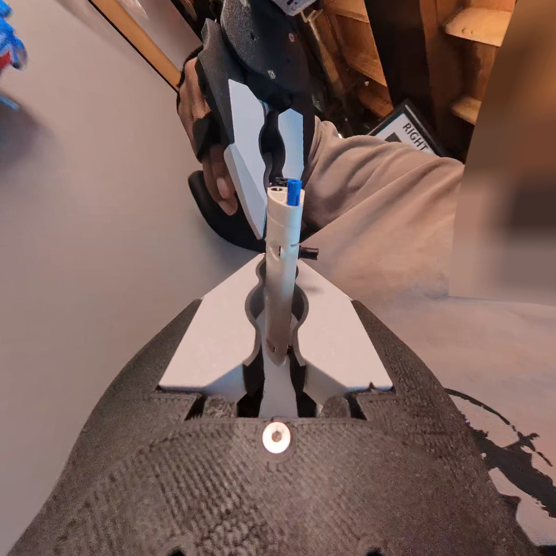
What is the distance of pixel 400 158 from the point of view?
0.34 metres

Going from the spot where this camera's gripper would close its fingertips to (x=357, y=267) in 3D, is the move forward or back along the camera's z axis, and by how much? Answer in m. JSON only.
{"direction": "forward", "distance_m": 0.136}

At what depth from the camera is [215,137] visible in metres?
0.17

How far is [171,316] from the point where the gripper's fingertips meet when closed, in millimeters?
97

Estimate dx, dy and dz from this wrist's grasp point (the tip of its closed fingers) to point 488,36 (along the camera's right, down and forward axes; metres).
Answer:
(2.372, -2.704, 2.477)

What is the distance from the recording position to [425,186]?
304mm

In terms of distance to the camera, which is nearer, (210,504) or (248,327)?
(210,504)

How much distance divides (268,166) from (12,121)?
17.9 centimetres

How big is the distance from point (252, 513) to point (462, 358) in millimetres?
236

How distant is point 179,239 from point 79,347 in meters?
0.14

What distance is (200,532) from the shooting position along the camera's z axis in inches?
1.51

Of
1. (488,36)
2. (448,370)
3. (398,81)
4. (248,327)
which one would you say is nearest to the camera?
(248,327)

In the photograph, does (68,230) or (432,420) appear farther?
(68,230)

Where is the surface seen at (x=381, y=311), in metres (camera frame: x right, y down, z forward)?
(0.112, 0.036, 0.252)

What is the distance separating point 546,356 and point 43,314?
345 millimetres

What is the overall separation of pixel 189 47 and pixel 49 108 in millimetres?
803

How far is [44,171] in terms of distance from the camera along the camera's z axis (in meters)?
0.16

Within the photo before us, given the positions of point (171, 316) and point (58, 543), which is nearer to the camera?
point (58, 543)

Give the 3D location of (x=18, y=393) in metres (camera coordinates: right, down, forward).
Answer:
(-0.108, 0.048, 0.097)

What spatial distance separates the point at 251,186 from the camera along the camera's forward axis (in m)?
0.16

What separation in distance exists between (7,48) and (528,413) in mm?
422

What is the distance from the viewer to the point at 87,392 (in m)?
0.12

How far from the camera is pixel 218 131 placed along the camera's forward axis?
0.544ft

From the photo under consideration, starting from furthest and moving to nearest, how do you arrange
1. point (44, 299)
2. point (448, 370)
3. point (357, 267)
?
1. point (357, 267)
2. point (448, 370)
3. point (44, 299)

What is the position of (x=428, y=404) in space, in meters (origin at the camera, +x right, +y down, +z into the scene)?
(0.039, 0.033, 0.060)

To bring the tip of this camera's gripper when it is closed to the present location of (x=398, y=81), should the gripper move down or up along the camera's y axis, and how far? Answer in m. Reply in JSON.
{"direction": "up", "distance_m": 3.173}

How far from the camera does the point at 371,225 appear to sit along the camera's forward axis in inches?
12.12
